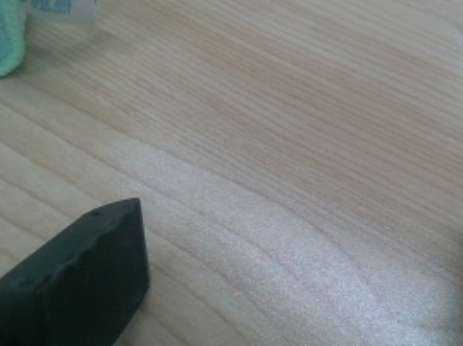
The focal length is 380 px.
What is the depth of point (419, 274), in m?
0.098
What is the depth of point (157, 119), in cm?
12.2
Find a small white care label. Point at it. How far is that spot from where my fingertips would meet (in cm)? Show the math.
Where the fingertips would meet: pixel (316, 214), depth ≈ 11.2 cm
Small white care label: pixel (62, 4), depth ≈ 12.7 cm
Ahead = object depth - fingertip depth = 12.7 - 11.2 = 1.5 cm
Right of the fingertips ≈ -8.6 cm
Down from the fingertips ≈ -7.1 cm
Total distance = sqrt(ahead^2 + right^2 + down^2) = sqrt(1.5^2 + (-8.6)^2 + (-7.1)^2) = 11.3 cm
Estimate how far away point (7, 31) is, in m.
0.125
